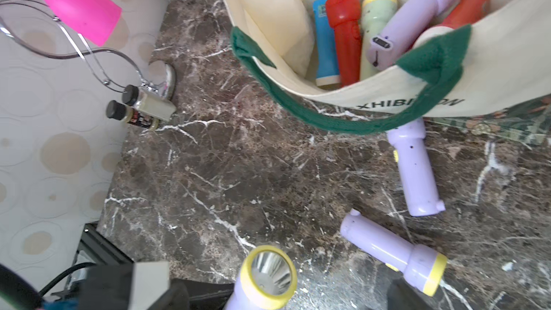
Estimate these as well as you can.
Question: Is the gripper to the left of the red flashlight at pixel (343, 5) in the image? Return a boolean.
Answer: True

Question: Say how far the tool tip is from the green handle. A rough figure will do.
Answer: Around 132 millimetres

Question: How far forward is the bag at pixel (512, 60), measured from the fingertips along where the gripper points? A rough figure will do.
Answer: Around 102 millimetres

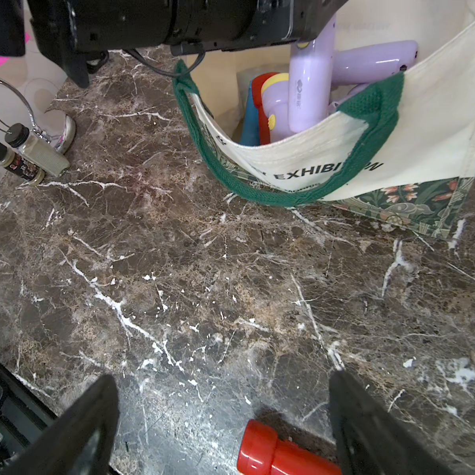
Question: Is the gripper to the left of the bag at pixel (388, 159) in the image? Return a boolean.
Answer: True

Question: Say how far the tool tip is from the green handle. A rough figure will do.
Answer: Around 158 millimetres

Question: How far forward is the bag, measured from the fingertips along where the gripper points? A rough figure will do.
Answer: Around 162 millimetres

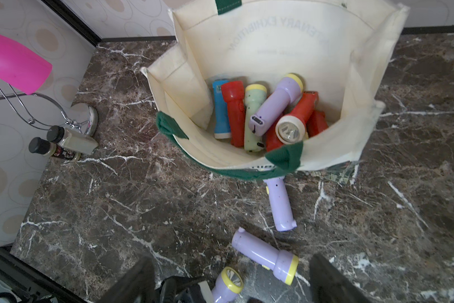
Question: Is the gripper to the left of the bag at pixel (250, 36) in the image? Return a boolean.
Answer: True

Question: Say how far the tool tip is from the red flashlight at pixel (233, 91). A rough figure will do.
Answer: Around 320 millimetres

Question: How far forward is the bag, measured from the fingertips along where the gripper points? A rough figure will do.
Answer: Around 318 millimetres

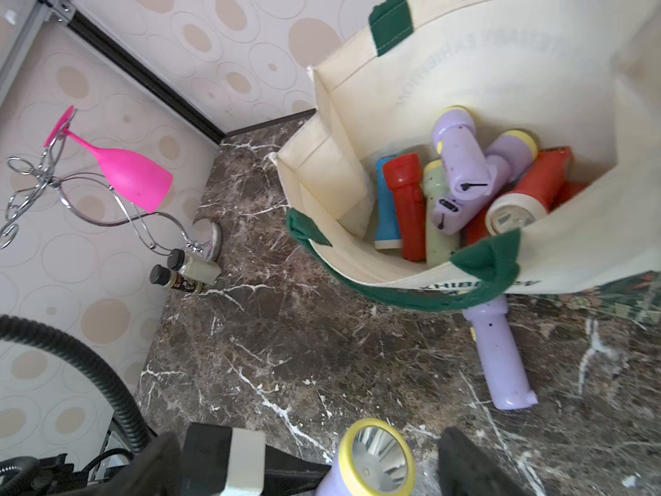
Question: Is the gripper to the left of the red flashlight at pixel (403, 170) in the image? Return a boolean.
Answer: True

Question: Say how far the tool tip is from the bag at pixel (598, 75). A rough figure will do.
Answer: Around 339 millimetres

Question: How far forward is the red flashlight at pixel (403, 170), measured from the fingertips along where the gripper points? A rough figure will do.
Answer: Around 320 millimetres

